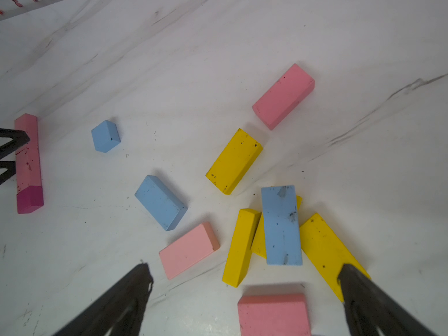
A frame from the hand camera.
Q: Can I get the width of the blue block at 281,225 (millimetres)? Leave out the unit.
A: 29
Q: Nearer to camera: the blue block at 281,225, or the magenta block at 29,200?
A: blue block
Q: I'm wondering how far the blue block at 281,225 is from the table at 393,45. Measure in millimetres. Leave out the unit.
A: 196
Q: Please compute the straight-line distance between the pink block at 273,316 and the magenta block at 29,200. Measure in millimetres. Leave out the unit.
A: 358
